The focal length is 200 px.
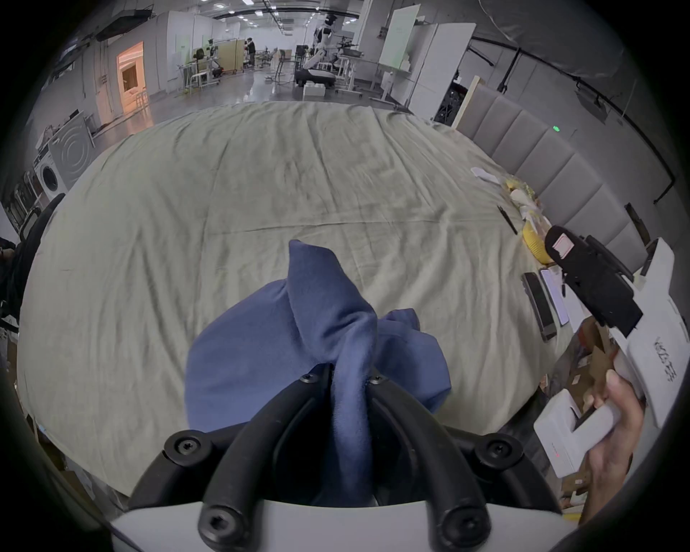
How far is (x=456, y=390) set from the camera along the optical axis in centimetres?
21.1

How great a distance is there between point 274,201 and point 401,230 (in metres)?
0.210

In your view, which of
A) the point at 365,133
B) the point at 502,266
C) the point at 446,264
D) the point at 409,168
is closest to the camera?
the point at 446,264

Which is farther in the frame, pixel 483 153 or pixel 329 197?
pixel 483 153

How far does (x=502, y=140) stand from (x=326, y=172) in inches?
36.02

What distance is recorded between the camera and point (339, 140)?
45.3 centimetres

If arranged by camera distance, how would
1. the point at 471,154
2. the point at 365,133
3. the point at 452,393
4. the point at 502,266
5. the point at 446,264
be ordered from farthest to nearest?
the point at 471,154
the point at 365,133
the point at 502,266
the point at 446,264
the point at 452,393

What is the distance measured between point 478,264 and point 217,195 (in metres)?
0.479

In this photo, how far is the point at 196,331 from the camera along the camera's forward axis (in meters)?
0.185

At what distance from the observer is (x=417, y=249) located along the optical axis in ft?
1.014

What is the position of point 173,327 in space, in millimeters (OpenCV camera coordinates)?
(-199, 59, 179)

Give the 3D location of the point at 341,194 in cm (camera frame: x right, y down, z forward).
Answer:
(-0.7, -14.3, 33.6)

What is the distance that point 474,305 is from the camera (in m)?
0.281

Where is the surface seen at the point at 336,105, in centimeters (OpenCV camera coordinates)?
(-3.5, -70.8, 64.8)

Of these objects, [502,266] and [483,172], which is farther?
[483,172]

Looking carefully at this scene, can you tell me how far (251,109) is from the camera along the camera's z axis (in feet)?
1.740

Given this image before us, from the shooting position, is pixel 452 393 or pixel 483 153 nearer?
pixel 452 393

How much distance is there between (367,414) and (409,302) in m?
0.197

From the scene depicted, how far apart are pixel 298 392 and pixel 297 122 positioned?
2.190ft

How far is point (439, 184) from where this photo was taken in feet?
1.445

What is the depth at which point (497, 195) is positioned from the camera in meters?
0.513

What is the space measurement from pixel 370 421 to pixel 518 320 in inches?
14.81

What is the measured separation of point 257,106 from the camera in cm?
55.3
